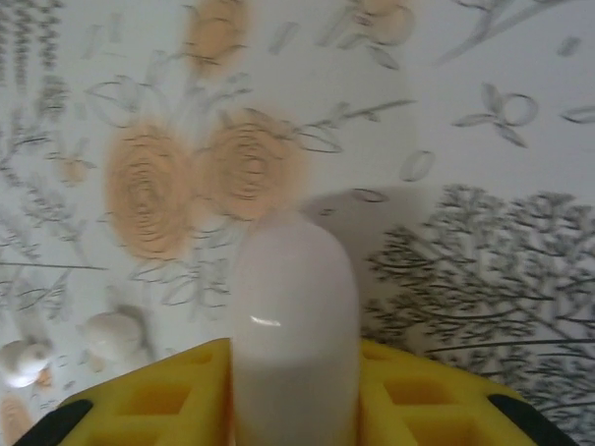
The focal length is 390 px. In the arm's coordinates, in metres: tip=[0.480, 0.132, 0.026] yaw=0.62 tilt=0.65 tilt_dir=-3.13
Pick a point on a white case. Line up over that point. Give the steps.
White case: at (292, 318)
Going straight down, the gripper lands at: (305, 342)
Error right in the image: about 0.014 m, ignoring height (the point only appears left of the landing spot because of the viewpoint)
Error up in the image: about 0.018 m
Image right, in the arm's axes = (cos(yaw), sin(yaw)) = (cos(0.62), sin(0.62)) = (0.814, 0.581)
Image up, in the arm's axes = (-sin(yaw), cos(yaw)) = (-0.581, 0.814)
Move = error right * image right + error up * image up = 0.014 * (0.814, 0.581) + 0.018 * (-0.581, 0.814) = (0.001, 0.023) m
New position = tip + move = (0.480, 0.132) + (0.001, 0.023) = (0.481, 0.155) m
Distance to move = sqrt(0.001^2 + 0.023^2) = 0.023 m
Lined up before the move (within 0.02 m)? 0.023 >= 0.02, so no
